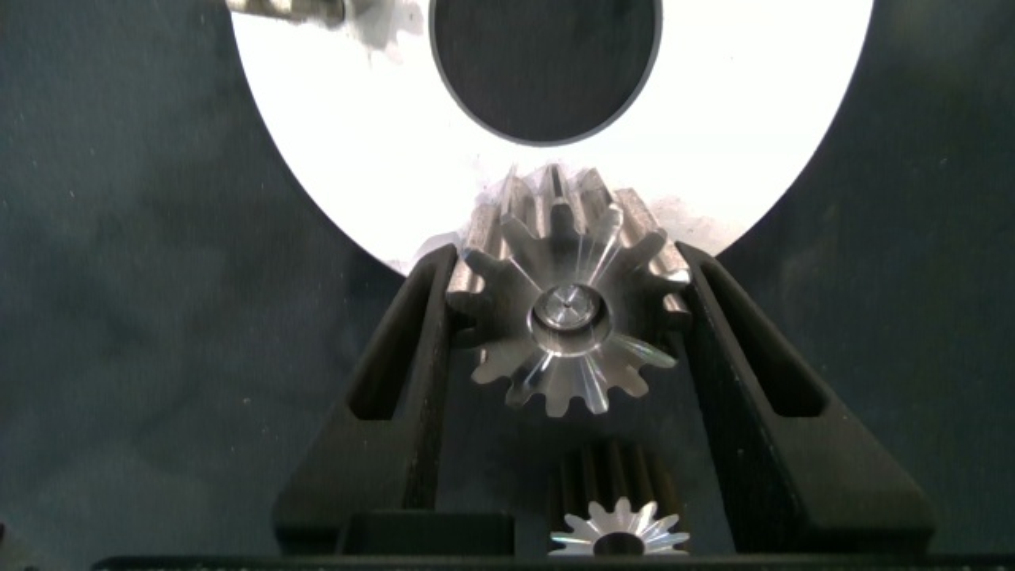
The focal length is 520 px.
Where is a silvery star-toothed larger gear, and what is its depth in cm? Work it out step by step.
Pixel: (568, 278)
Endpoints: (461, 257), (672, 327)
Size in the image = √((672 − 461)² + (327 − 257)²) = 222 px
Physical size ≈ 4.4 cm
Depth = focal length × physical size / size in the image = 520 × 4.4 / 222 = 10.3 cm
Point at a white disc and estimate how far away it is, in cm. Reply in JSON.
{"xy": [392, 157], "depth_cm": 12.4}
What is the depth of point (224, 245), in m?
0.141
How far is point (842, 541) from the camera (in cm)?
6.2
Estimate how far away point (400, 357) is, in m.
0.092
